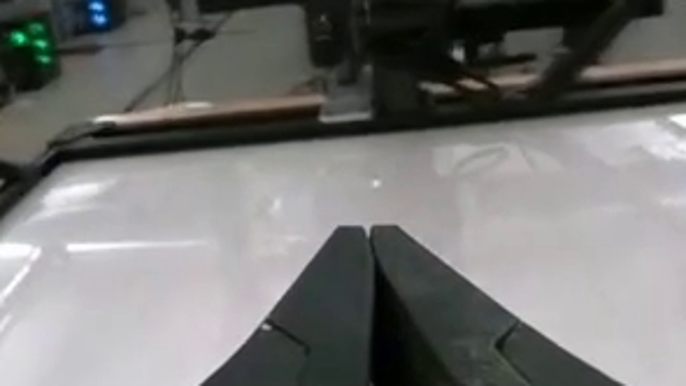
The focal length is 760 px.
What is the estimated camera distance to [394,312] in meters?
0.086

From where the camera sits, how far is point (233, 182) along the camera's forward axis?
67.0cm

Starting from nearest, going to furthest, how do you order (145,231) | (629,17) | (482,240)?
1. (482,240)
2. (145,231)
3. (629,17)

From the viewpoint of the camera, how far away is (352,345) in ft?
0.233

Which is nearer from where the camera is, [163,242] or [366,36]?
[163,242]

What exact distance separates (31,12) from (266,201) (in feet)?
16.261

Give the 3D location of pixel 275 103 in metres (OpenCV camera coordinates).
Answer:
(-0.077, -0.101, 0.842)

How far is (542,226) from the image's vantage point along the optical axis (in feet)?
1.738

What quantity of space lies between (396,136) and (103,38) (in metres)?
5.492

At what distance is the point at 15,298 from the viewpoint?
515mm

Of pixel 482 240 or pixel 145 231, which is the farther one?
pixel 145 231

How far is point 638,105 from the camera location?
0.741m

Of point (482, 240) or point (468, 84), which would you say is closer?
point (482, 240)

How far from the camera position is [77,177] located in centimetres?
73.0

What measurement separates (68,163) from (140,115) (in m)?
0.129

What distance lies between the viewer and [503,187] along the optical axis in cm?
59.6

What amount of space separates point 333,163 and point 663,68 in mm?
375

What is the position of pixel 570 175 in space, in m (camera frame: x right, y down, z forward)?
(0.179, -0.015, 0.604)

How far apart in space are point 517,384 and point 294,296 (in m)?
0.027

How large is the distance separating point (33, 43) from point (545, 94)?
4908mm

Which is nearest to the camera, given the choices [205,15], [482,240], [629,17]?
[482,240]

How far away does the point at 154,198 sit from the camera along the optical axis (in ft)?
2.150

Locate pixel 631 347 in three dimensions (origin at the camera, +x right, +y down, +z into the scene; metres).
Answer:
(0.146, 0.078, 0.396)
